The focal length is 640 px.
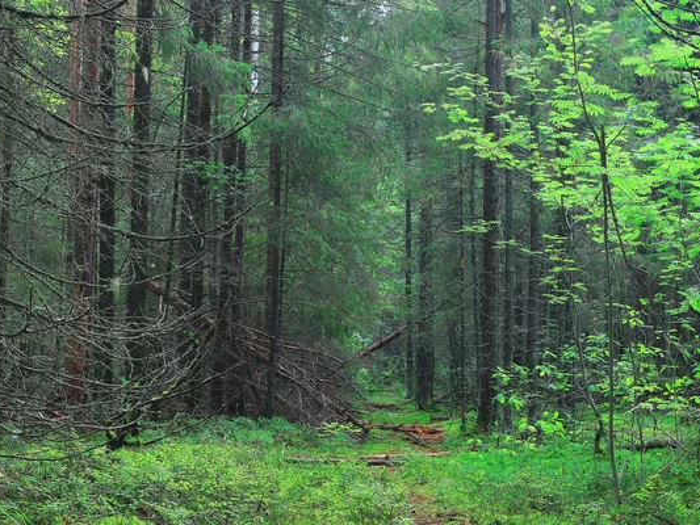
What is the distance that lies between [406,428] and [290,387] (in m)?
3.47

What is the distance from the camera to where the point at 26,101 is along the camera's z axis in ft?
14.8

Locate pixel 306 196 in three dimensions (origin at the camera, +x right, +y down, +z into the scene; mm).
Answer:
(-1014, -1551, 14893)

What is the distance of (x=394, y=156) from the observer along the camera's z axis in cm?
1526

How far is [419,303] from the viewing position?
68.1ft

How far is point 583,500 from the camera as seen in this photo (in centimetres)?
738

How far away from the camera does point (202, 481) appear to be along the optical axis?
21.0 feet

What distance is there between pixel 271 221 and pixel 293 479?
271 inches

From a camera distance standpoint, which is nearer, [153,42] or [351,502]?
[351,502]

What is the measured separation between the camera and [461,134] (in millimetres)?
9165

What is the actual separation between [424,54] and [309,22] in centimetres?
366

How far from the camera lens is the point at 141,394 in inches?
173

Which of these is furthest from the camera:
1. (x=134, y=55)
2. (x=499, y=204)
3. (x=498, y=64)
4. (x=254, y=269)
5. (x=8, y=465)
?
(x=499, y=204)

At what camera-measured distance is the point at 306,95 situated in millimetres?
14019

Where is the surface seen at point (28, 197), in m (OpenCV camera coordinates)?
(-2.75, -0.56, 5.43)

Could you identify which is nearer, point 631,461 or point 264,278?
point 631,461

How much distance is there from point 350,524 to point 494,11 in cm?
1229

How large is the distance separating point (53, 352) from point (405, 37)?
10499 millimetres

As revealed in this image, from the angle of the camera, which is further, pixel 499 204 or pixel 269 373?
pixel 499 204

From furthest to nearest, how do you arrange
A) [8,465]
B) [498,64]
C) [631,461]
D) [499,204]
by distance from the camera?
[499,204], [498,64], [631,461], [8,465]

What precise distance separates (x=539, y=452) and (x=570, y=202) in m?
4.57

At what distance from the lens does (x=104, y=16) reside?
5.16 metres

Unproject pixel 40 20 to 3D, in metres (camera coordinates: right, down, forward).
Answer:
(-2.35, -1.84, 4.82)
